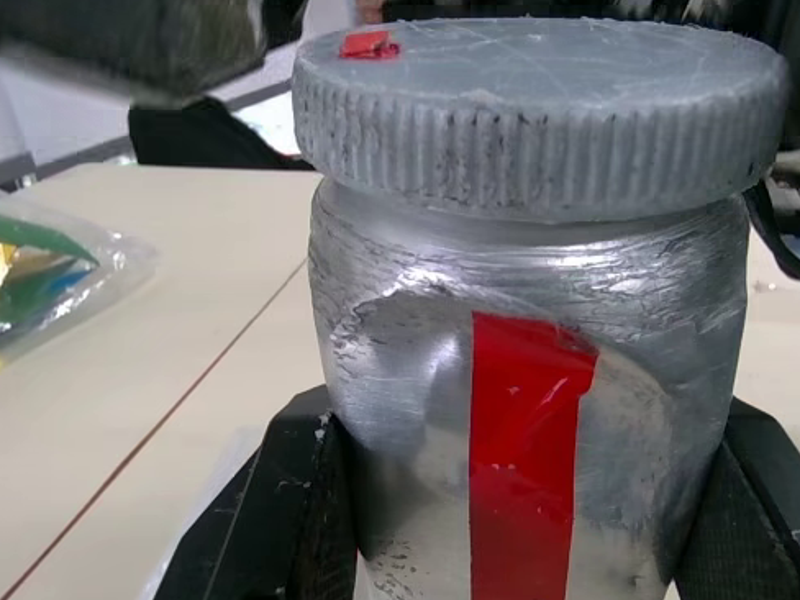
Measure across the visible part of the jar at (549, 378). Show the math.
True size ≈ 4.5 cm
Edges: (327, 378), (733, 378)
Size in the image = 733 - 327 = 406 px
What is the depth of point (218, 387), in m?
0.348
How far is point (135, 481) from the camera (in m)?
0.289
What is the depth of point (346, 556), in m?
0.082
